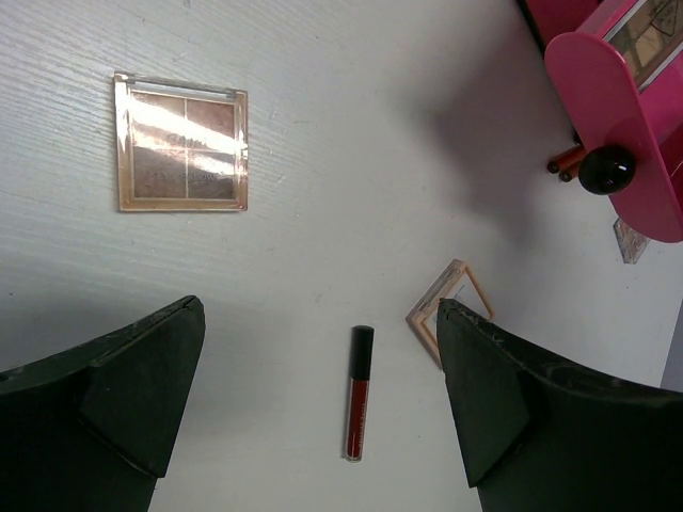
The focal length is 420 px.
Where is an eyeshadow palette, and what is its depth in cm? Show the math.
Location: (181, 130)
Edge pixels: (117, 141), (247, 141)
Apparent size = 247 - 117 = 130 px
Physical size ≈ 6.9 cm
Depth = focal length × physical size / apparent size = 420 × 6.9 / 130 = 22.3 cm
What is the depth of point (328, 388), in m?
0.304
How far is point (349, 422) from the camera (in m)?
0.316
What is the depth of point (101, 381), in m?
0.085
